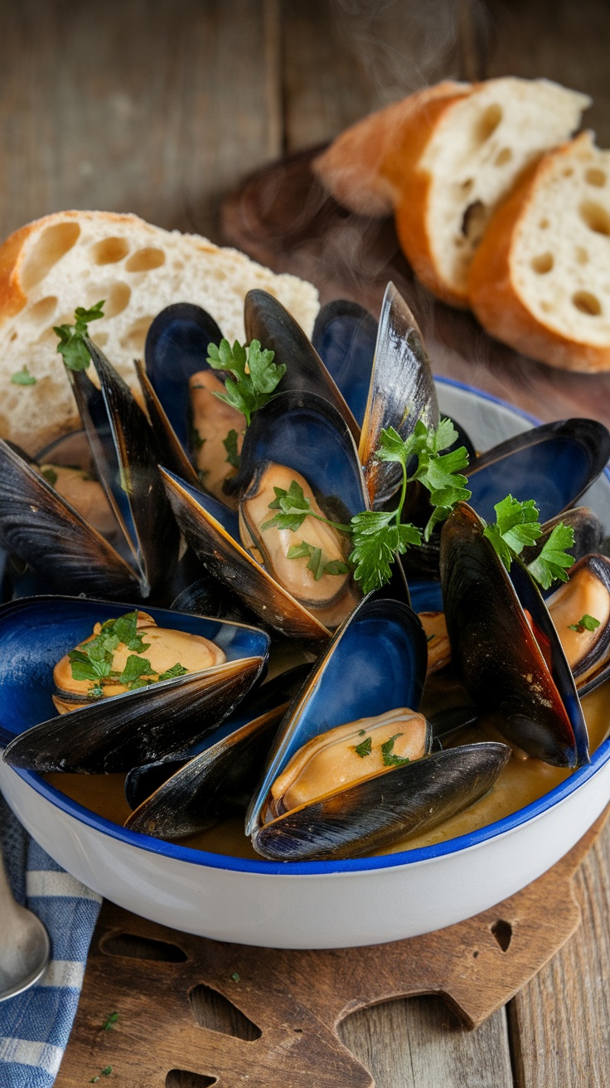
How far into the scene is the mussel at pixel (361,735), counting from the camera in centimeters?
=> 38.2
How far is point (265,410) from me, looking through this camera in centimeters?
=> 41.8
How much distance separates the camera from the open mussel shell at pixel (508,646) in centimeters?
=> 38.1
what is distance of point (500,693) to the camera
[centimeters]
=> 38.8
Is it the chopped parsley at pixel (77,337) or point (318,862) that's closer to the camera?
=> point (318,862)
